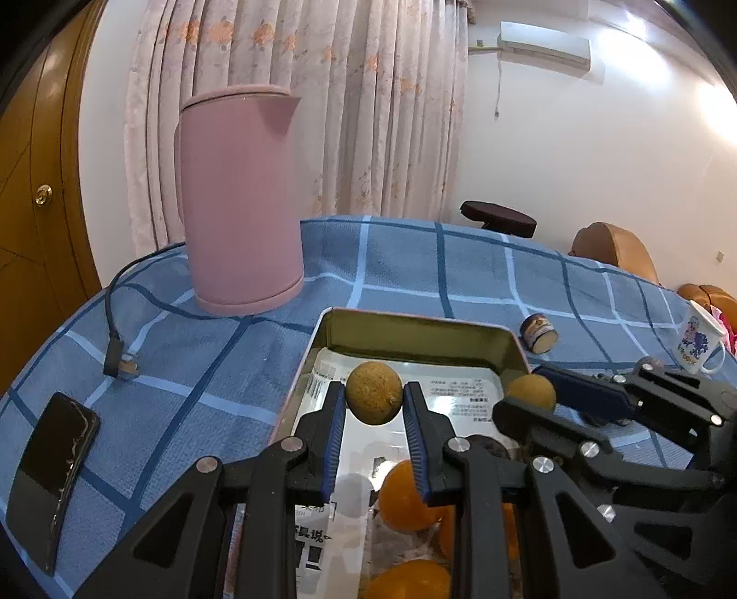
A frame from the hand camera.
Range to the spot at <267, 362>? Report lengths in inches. Estimated at 8.6 inches.
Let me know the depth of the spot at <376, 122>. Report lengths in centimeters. That's 120.7 centimeters.
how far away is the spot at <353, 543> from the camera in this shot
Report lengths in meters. I'd estimate 0.112 meters.
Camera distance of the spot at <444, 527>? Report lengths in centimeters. Looks like 10.4 centimeters.
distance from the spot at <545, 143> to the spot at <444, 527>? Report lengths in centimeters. Around 274.0 centimeters, point to point.
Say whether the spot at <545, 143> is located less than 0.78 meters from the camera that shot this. No
